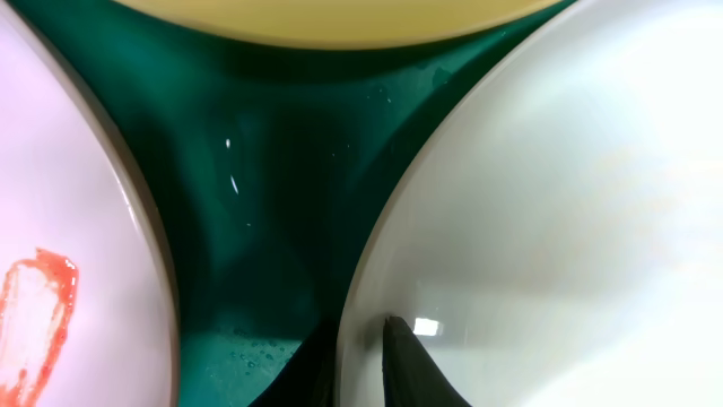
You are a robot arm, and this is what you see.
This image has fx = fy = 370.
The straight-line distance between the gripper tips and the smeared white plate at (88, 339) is 6.7 centimetres.
